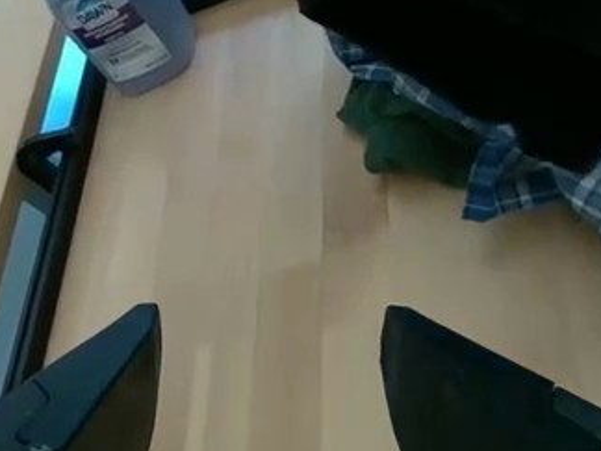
Let me know the depth of point (572, 290). Roughly is fine. Answer: 36 cm.
Can you tell if point (260, 424) is closer to the camera than point (349, 151)? Answer: Yes.
How far away from the viewer does point (319, 262) sit? Roughly is fine. Answer: 42 cm.
Which is more close to camera, point (323, 156) or point (219, 41)? Answer: Point (323, 156).
Estimate how far from the lens point (345, 351) is. Roughly is fine. Answer: 38 cm.
